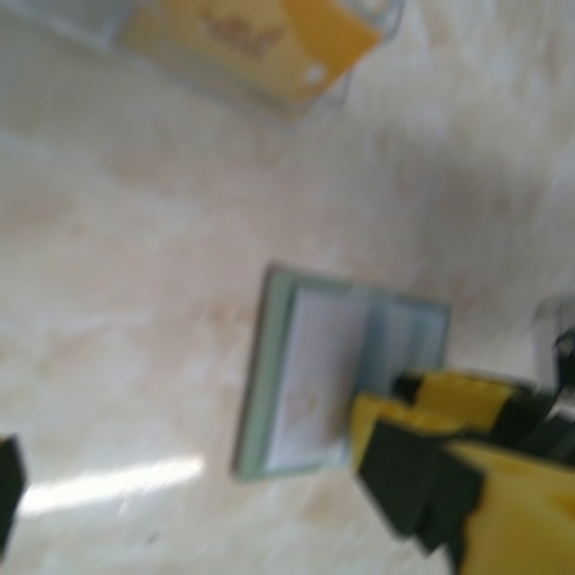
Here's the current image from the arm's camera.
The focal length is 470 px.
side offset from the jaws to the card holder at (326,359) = Right by 53mm
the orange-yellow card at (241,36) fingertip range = 153mm
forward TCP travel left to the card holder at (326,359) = 138mm
